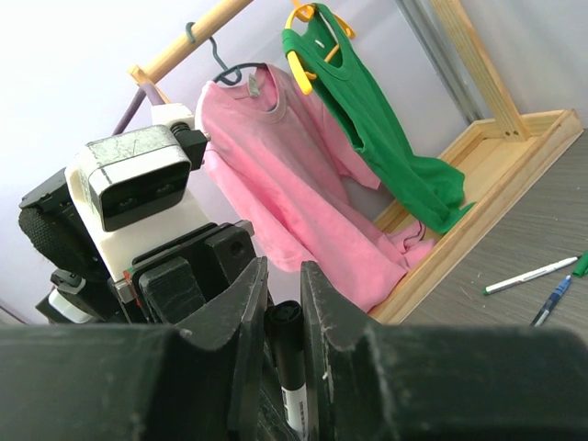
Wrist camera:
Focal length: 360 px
- The green garment near (352, 109) moves left: farther from gripper? Return a boolean.
- False
- Does a move to the right take the gripper away from the pink garment near (278, 156)? Return a boolean.
- True
